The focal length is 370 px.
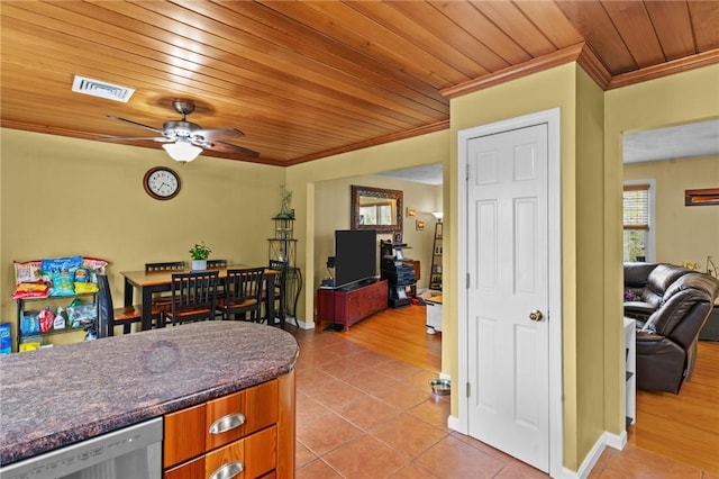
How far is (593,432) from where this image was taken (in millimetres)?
2301

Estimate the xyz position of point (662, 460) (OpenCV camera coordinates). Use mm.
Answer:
(1869, 1363, 2297)

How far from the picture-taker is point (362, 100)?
288 cm

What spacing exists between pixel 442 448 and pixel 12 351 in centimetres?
401

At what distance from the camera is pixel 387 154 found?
4.06 m

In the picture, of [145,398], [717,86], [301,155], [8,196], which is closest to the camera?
[145,398]

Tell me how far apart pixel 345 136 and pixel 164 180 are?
2284 mm

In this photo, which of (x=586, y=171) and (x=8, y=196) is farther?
(x=8, y=196)

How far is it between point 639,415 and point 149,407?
343 cm

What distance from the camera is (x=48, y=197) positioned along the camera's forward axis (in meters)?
3.72

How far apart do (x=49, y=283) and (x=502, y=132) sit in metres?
4.24

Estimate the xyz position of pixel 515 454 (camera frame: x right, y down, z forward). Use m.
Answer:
(0.96, 1.33, 2.29)

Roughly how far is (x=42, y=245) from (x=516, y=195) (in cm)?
436

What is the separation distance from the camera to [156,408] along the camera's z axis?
1.06 m

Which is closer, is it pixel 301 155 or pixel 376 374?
pixel 376 374

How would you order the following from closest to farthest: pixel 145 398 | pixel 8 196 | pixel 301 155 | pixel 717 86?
1. pixel 145 398
2. pixel 717 86
3. pixel 8 196
4. pixel 301 155

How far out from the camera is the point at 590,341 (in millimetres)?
2238

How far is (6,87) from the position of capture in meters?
2.62

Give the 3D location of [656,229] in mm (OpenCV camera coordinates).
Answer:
(4677, -150, 5855)

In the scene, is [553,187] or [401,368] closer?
[553,187]

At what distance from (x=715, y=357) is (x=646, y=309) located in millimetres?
833

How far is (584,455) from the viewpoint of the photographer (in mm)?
2174

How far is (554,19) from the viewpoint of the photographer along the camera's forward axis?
1.73m
